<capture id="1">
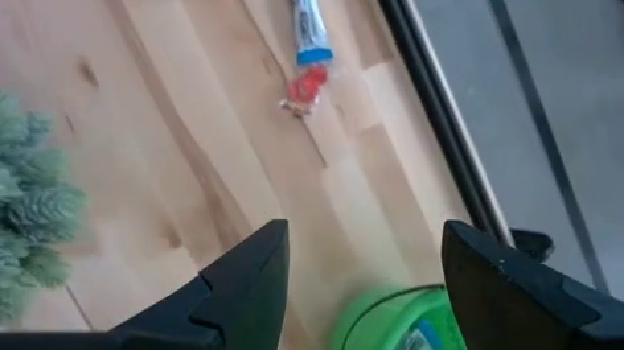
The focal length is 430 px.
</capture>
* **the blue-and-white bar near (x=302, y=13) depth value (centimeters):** 38
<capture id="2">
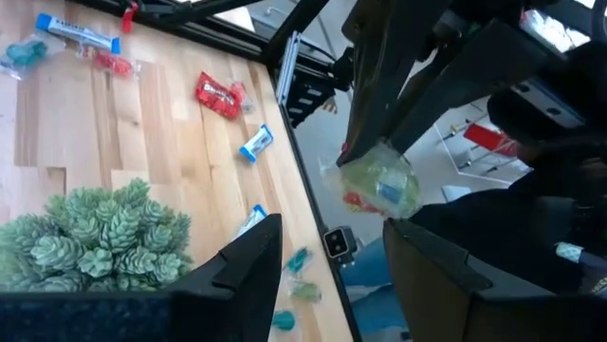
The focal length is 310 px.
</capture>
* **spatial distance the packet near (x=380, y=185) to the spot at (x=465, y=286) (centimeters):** 6
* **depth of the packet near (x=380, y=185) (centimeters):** 12
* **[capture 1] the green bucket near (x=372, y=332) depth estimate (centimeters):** 29
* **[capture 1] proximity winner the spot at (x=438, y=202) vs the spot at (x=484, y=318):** spot at (x=484, y=318)
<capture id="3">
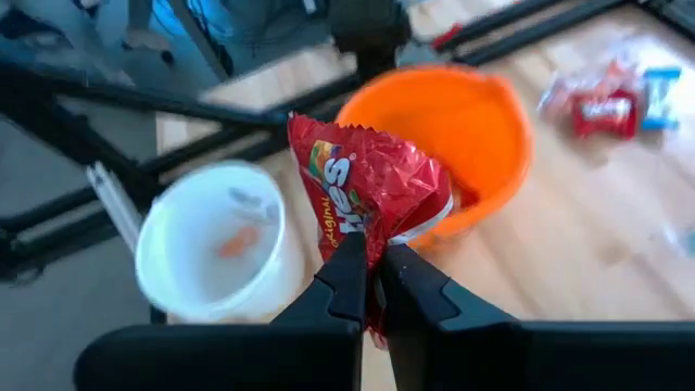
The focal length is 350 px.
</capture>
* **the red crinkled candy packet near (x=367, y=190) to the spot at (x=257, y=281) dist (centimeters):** 21
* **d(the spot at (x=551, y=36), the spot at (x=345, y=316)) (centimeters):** 57
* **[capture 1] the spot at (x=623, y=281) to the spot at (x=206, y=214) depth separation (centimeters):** 141
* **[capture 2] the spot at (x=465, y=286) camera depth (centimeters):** 6
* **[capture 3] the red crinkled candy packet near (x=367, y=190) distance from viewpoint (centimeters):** 10
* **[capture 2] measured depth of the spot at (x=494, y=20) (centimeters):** 11
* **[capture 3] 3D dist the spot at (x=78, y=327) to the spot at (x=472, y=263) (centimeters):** 157
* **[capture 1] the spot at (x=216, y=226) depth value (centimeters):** 37
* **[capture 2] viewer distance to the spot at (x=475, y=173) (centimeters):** 381
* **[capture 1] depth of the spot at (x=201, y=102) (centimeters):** 37
